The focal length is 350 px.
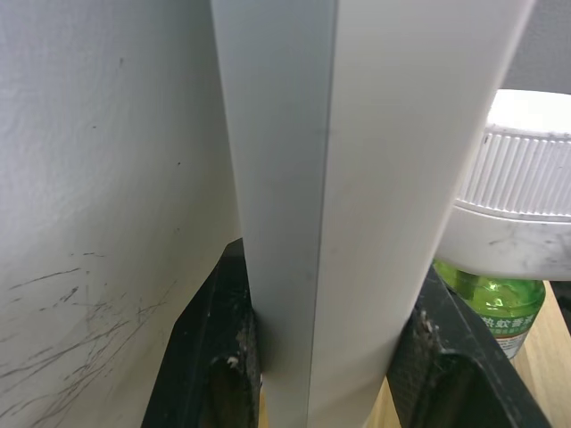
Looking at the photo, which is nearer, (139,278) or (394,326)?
(394,326)

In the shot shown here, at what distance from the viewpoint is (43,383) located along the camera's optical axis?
0.073 metres

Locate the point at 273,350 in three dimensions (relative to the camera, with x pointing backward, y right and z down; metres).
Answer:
(-0.068, -0.002, 0.027)

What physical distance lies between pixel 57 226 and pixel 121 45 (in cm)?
3.7

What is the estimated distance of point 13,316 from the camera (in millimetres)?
64

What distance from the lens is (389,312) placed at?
6.0cm

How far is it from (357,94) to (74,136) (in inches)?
2.10

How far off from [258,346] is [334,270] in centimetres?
2.6

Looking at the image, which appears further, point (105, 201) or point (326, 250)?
point (105, 201)

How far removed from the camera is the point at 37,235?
65 mm

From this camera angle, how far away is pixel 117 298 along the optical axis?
8.3 cm

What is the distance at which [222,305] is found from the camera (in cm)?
6.3

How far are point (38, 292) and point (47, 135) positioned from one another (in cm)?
3.0

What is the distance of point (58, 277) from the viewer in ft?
0.230

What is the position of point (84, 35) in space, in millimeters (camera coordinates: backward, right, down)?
(-62, -36, -32)

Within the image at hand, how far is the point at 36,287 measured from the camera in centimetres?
6.6

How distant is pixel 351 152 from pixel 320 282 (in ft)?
0.067

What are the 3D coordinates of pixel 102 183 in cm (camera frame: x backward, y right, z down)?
(-7.2, -3.8, -0.6)

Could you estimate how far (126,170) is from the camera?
0.248 feet

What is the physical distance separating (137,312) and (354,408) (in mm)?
58
